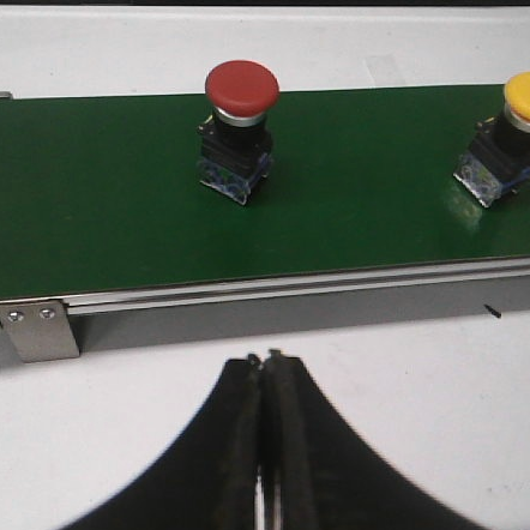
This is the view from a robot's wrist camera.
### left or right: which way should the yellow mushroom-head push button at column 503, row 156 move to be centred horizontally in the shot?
Left.

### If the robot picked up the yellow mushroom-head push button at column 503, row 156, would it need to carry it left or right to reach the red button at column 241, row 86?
Left.

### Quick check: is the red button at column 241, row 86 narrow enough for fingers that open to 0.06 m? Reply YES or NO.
YES.

